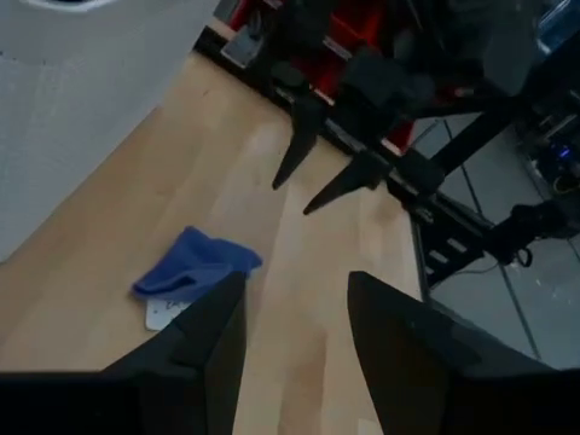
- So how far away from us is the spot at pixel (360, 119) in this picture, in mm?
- 358 mm
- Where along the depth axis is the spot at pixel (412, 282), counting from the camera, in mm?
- 599 mm
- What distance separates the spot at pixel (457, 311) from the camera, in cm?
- 225.4 cm
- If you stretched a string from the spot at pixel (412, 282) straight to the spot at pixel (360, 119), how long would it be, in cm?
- 32.7 cm
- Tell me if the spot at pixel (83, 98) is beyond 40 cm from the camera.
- no
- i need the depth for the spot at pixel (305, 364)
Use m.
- 0.385 m
